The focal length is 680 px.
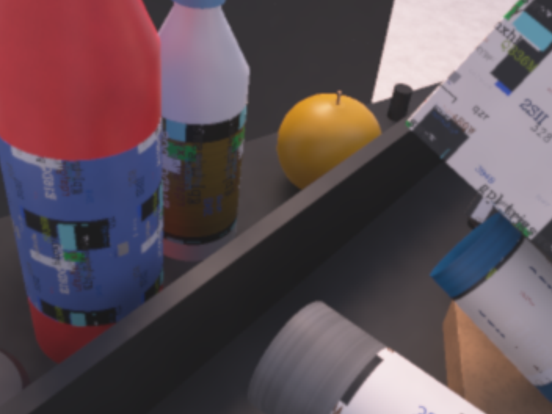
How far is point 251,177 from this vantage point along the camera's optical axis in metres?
0.545

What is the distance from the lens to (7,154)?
0.307 metres

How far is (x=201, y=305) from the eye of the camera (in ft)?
1.185

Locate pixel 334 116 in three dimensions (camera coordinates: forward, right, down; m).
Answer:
(0.491, 0.042, -0.064)

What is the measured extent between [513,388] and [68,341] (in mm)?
247

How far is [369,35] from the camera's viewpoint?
3.762 ft

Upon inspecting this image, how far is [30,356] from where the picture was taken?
39.6cm

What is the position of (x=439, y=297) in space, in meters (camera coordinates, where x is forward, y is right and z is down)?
(0.461, 0.112, 0.062)

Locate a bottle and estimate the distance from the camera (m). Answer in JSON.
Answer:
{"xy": [199, 115], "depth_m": 0.393}

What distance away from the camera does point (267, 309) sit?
1.429 feet

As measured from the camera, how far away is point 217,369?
39.8 cm

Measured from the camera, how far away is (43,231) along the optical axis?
32.6cm
